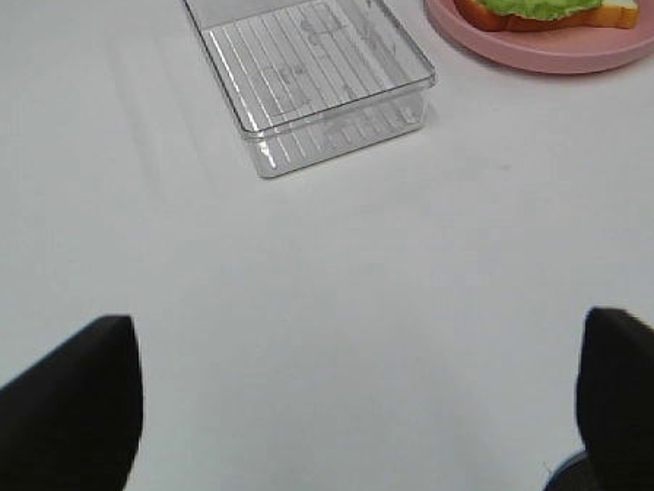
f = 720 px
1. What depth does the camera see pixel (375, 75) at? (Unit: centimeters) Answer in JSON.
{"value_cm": 52.9}
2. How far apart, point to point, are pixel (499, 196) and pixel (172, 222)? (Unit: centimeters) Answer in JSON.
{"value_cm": 20.8}
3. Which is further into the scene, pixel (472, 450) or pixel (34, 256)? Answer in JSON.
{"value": "pixel (34, 256)"}
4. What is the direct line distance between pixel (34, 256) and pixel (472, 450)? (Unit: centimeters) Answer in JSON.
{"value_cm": 27.8}
